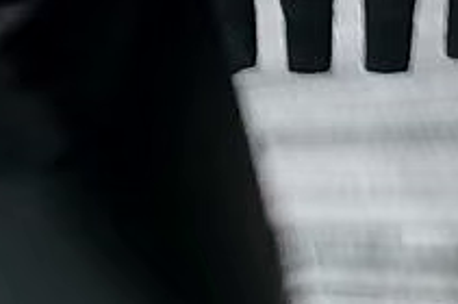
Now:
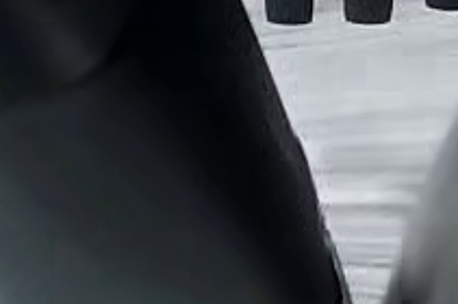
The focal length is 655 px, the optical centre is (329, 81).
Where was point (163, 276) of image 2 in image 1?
on the gripper
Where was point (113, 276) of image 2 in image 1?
on the gripper
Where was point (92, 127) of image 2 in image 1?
on the gripper
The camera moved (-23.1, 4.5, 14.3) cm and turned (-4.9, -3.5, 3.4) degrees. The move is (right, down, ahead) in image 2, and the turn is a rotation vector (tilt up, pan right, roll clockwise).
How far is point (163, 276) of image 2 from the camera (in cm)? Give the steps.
Match in image 1: it moves with the camera, so can't triangulate
Depth ≈ 6.3 cm
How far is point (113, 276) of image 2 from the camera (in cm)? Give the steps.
Match in image 1: it moves with the camera, so can't triangulate
Depth ≈ 6.1 cm
